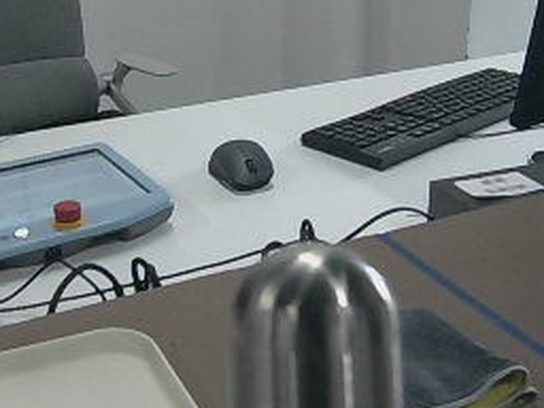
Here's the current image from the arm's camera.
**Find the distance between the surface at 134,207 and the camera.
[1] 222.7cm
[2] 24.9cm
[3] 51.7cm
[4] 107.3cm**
4

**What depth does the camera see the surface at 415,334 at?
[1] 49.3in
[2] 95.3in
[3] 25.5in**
3

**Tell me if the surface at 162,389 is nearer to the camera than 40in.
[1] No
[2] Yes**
2

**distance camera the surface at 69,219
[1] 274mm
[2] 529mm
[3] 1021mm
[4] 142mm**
3

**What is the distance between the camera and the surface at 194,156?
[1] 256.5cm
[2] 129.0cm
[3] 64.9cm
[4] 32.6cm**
2

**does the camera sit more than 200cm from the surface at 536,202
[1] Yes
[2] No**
2

